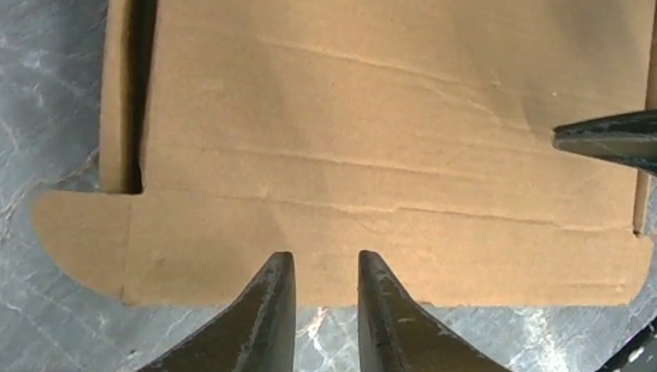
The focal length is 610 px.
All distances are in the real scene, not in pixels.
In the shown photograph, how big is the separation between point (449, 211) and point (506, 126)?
0.122 feet

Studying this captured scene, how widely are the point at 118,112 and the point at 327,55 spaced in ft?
0.201

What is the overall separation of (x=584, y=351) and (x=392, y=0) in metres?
0.199

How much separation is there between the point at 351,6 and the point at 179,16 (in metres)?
0.052

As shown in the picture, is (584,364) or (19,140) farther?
(584,364)

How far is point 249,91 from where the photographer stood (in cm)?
17.0

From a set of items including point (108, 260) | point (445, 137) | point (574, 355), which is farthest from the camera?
point (574, 355)

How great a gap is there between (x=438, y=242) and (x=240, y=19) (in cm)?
9.4

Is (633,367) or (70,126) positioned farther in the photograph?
(633,367)

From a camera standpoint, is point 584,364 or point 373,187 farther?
point 584,364

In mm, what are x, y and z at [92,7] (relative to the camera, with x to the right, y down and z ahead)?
(-71, -54, 183)

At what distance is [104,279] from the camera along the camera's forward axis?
6.19 inches

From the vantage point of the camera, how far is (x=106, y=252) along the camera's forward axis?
0.157 meters

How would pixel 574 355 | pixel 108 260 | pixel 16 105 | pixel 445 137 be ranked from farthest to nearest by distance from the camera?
pixel 574 355
pixel 445 137
pixel 16 105
pixel 108 260

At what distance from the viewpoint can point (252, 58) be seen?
0.170m

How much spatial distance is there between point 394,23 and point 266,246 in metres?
0.079

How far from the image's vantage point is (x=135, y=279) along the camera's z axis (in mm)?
159

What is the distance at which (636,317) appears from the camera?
0.998 feet

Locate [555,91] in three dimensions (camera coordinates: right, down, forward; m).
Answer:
(0.082, -0.034, 0.220)

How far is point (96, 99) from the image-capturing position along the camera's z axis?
0.187 m

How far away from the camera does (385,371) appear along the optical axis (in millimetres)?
82

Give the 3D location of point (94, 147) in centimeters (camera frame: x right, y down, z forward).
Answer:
(-7.2, -1.2, 18.8)

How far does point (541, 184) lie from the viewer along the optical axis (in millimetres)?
220
